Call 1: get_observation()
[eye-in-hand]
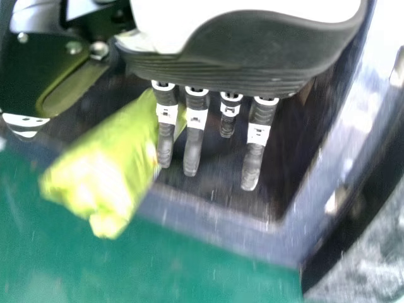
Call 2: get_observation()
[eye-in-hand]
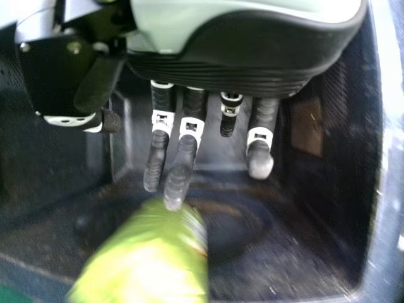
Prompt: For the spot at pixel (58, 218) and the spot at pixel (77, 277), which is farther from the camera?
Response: the spot at pixel (58, 218)

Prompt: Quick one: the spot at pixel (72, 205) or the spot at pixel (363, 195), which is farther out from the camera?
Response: the spot at pixel (72, 205)

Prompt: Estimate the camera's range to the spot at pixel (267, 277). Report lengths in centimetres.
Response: about 14.2 cm

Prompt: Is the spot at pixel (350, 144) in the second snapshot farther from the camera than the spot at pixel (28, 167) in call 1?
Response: no

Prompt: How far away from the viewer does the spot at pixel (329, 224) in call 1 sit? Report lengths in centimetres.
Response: about 14.7 cm

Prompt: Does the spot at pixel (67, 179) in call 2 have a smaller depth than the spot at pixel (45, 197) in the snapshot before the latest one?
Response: no

